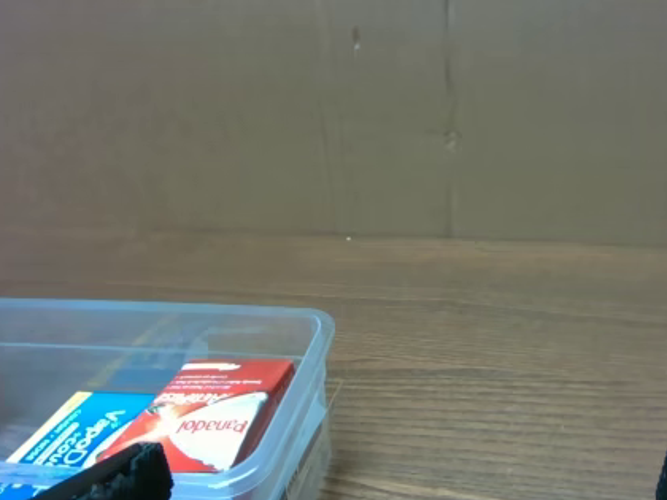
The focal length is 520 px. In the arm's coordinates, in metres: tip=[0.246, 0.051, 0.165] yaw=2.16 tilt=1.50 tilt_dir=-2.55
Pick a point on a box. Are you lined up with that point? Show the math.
Box: pixel (42, 350)
Going straight down, the gripper lands: below the picture
Offset right in the picture ≈ -0.255 m
Offset up in the picture ≈ 0.216 m
Picture right, in the arm's axes = (cos(yaw), sin(yaw)) = (cos(2.16), sin(2.16)) = (-0.556, 0.831)
Picture up, in the arm's axes = (-sin(yaw), cos(yaw)) = (-0.831, -0.556)
Move = offset right × picture right + offset up × picture up = -0.255 × (-0.556, 0.831) + 0.216 × (-0.831, -0.556) = (-0.038, -0.332) m
New position = tip + move = (0.246, 0.051) + (-0.038, -0.332) = (0.208, -0.281) m
Length of the move = √((-0.038)² + (-0.332)²) = 0.334 m
Lined up (within 0.02 m)? 0.334 ≥ 0.02, so no
